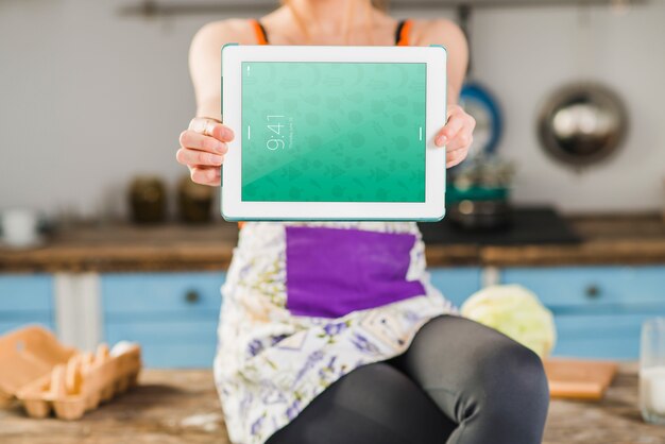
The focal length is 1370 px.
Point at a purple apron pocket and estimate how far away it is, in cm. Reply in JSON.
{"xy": [346, 270], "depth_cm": 199.8}
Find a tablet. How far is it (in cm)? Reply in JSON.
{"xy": [334, 132], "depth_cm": 170.7}
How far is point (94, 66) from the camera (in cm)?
358.7
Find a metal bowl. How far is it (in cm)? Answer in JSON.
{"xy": [582, 123], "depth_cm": 353.0}
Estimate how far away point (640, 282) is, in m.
3.095
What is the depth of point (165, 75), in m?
3.587
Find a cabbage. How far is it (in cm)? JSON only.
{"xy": [514, 316], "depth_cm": 214.4}
